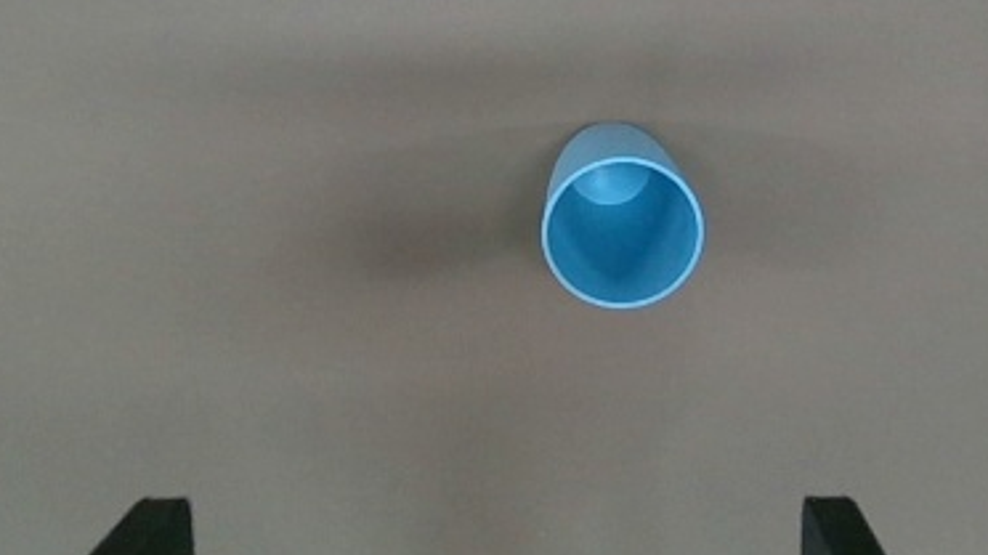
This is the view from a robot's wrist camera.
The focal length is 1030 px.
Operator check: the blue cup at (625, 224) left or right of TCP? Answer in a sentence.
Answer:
The blue cup at (625, 224) lies to the gripper's right.
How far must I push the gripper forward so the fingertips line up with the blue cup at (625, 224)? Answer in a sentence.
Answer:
Ignoring sideways offset, the blue cup at (625, 224) is ahead of the fingertips along the gripper's axis by 41.6 centimetres.
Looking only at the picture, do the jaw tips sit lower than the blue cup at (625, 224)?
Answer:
Yes.
